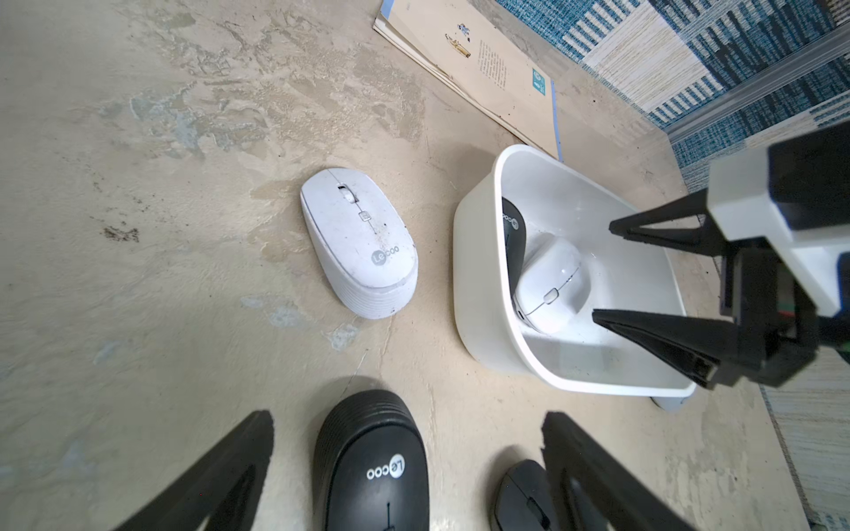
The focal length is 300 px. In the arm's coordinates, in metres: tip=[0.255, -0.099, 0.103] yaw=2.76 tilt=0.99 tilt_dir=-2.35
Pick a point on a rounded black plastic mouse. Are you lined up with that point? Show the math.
Rounded black plastic mouse: at (370, 467)
Going straight down, the gripper lands at: (342, 415)
Offset right in the picture ≈ 0.012 m
Offset up in the picture ≈ -0.020 m
Picture right, in the arm's axes = (cos(yaw), sin(yaw)) = (cos(2.76), sin(2.76)) = (-0.928, 0.372)
Picture up, in the arm's axes = (-sin(yaw), cos(yaw)) = (-0.372, -0.928)
Move = offset right · picture right + offset up · picture up = 0.012 · (-0.928, 0.372) + (-0.020) · (-0.372, -0.928) = (-0.004, 0.023) m
Target = tip + move = (0.255, -0.099) + (-0.004, 0.023) = (0.251, -0.076) m
Distance to move = √((-0.004)² + 0.023²) = 0.023 m
Lined up (within 0.02 m)? 0.023 ≥ 0.02, so no
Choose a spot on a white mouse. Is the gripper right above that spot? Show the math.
White mouse: at (364, 246)
Going straight down, the gripper lands at: (342, 415)
Offset right in the picture ≈ 0.002 m
Offset up in the picture ≈ 0.085 m
Picture right, in the arm's axes = (cos(yaw), sin(yaw)) = (cos(2.76), sin(2.76)) = (-0.928, 0.372)
Picture up, in the arm's axes = (-sin(yaw), cos(yaw)) = (-0.372, -0.928)
Move = offset right · picture right + offset up · picture up = 0.002 · (-0.928, 0.372) + 0.085 · (-0.372, -0.928) = (-0.033, -0.078) m
Target = tip + move = (0.255, -0.099) + (-0.033, -0.078) = (0.222, -0.177) m
Distance to move = √((-0.033)² + (-0.078)²) = 0.085 m
Lined up (within 0.02 m)? 0.085 ≥ 0.02, so no
